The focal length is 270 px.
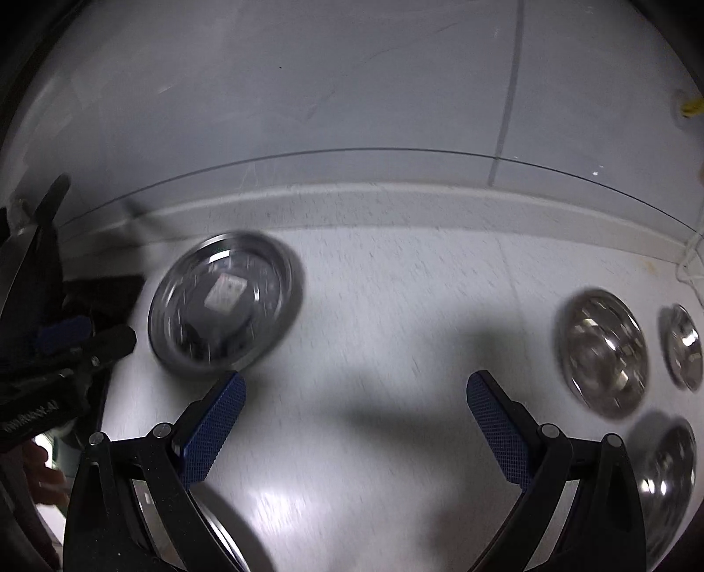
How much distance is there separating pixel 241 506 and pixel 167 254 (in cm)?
30.4

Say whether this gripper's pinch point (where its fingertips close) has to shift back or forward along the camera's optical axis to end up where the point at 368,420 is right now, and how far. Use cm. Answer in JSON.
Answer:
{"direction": "forward", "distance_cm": 4.8}

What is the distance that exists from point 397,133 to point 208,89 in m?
0.187

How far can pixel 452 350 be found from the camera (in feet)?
0.659

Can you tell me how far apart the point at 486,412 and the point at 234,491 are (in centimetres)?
18.6

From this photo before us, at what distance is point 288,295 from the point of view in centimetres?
23.4

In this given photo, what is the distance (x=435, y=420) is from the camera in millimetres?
174

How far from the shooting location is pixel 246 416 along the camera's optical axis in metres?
0.185

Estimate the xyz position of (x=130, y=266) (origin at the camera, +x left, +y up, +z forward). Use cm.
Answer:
(32.0, 4.3, 29.3)

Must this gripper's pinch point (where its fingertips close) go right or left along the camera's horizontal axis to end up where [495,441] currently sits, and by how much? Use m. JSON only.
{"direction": "right", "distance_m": 0.050}

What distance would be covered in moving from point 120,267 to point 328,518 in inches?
16.35

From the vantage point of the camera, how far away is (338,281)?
0.247 m

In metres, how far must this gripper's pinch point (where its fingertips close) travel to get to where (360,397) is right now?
0.069

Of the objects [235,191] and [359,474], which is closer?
[359,474]

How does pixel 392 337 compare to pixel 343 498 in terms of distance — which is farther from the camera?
pixel 392 337

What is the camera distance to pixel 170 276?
10.22 inches

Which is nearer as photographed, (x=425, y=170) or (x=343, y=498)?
(x=343, y=498)

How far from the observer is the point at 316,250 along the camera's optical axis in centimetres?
27.3

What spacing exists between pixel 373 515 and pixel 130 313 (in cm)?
32.6

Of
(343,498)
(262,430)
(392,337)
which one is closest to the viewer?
(343,498)

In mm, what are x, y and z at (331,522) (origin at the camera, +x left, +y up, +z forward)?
(14, -155, 138)

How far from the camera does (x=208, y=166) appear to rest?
24.5 cm

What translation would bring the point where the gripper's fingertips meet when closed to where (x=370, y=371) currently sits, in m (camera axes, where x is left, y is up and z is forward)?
(-0.013, -0.020, 0.069)

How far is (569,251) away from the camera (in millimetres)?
249

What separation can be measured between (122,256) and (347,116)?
15.06 inches

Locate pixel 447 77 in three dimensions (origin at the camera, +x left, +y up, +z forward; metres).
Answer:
(-0.080, 0.183, 0.161)

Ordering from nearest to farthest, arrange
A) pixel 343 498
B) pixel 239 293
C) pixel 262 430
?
pixel 343 498
pixel 262 430
pixel 239 293
